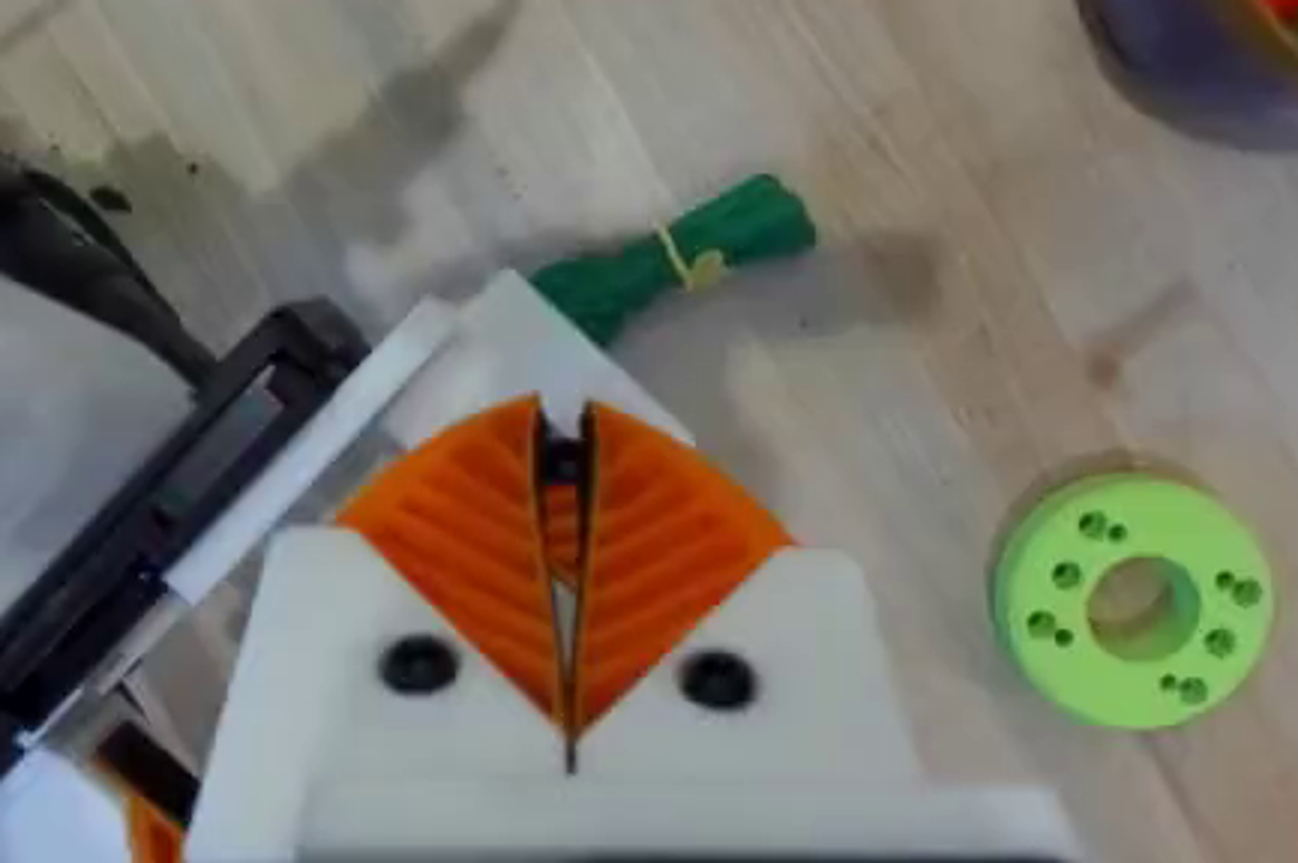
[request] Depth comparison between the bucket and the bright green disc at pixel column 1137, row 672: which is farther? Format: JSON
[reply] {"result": "bright green disc"}
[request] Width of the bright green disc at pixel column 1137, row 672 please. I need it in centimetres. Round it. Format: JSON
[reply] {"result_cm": 9}
